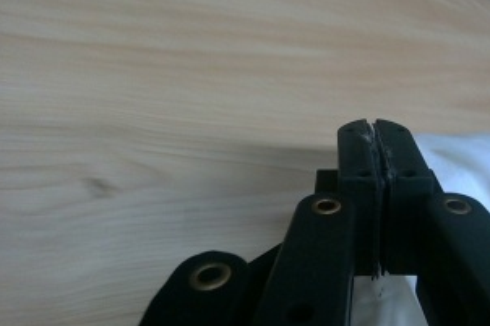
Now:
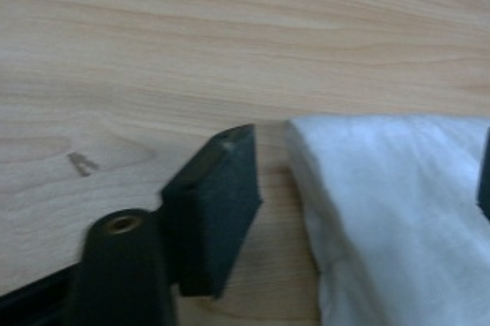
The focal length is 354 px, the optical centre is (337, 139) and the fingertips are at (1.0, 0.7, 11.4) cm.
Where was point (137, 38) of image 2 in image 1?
[149, 72]
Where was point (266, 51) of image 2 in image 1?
[268, 79]
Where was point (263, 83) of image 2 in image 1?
[266, 108]
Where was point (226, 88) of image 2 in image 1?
[232, 114]
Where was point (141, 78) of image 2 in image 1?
[155, 108]
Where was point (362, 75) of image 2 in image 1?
[359, 98]
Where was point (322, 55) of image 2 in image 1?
[320, 81]
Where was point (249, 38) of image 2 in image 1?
[251, 67]
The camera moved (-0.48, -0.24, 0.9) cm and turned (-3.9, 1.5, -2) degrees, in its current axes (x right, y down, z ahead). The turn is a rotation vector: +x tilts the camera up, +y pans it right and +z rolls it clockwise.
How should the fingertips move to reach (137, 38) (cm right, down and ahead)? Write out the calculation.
In image 1: (149, 72)
Lens distortion: small
Corrected for the turn = (149, 72) rotated by (3.9, -1.5, 2) degrees = (137, 39)
Disparity in y = 39 - 38 = 1 px, too small to triangulate
Estimated depth ≈ 14.5 cm
Right of the camera = (x - centre x) · depth / focal length = (137 - 337) · 14.5 / 354 = -8.2 cm
Down from the camera = (y - centre y) · depth / focal length = (38 - 139) · 14.5 / 354 = -4.1 cm
From the fingertips = (right, down, depth) - fingertips = (-8.2, -4.1, 14.5) - (1.0, 0.7, 11.4) = (-9.2, -4.8, 3.1) cm
Is that point where the fingertips would close? no
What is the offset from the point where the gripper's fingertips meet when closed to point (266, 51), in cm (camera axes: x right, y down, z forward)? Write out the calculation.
In image 1: (268, 79)
Lens distortion: small
Corrected for the turn = (268, 79) rotated by (3.9, -1.5, 2) degrees = (260, 51)
Disparity in x = 260 - 266 = -6 px, too small to triangulate
Estimated depth ≈ 16.9 cm
Right of the camera = (x - centre x) · depth / focal length = (266 - 337) · 16.9 / 354 = -3.4 cm
Down from the camera = (y - centre y) · depth / focal length = (51 - 139) · 16.9 / 354 = -4.2 cm
From the fingertips = (right, down, depth) - fingertips = (-3.4, -4.2, 16.9) - (1.0, 0.7, 11.4) = (-4.4, -4.9, 5.5) cm
Is that point where the fingertips would close? no
